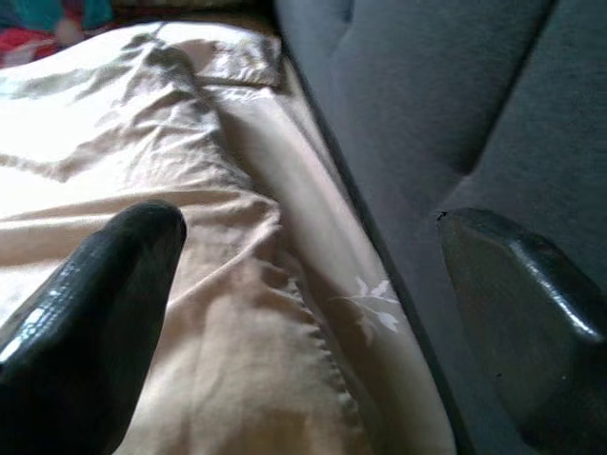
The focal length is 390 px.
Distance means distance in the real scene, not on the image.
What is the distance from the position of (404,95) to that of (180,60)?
1.146 ft

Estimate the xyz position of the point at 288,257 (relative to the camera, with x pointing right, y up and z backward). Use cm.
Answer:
(-1.1, -2.3, -30.4)

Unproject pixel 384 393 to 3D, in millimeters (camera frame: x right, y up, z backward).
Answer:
(73, -148, -347)

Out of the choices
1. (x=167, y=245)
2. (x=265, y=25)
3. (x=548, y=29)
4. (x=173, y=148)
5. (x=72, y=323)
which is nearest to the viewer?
(x=72, y=323)

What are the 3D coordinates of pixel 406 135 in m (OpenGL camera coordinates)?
(0.088, 0.079, -0.329)

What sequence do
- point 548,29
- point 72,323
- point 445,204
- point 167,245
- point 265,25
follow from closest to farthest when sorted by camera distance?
point 72,323 < point 167,245 < point 548,29 < point 445,204 < point 265,25

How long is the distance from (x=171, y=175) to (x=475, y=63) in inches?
9.67

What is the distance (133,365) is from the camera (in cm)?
7.2

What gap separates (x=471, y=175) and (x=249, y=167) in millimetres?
330

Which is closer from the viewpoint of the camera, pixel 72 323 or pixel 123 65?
pixel 72 323

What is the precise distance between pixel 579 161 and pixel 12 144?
46.7 centimetres

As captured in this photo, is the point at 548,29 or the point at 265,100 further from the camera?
the point at 265,100

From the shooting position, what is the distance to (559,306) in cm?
6.1

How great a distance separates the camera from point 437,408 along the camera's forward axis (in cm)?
34.4

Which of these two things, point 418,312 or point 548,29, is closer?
point 548,29

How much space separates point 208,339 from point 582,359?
0.196m

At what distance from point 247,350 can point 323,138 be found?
1.422 ft

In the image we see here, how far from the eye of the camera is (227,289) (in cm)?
23.9

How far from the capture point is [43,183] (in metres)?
0.345

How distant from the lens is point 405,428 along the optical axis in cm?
33.1

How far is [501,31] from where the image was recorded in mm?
207

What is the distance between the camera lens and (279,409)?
20.4 cm

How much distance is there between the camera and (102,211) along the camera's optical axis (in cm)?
30.2
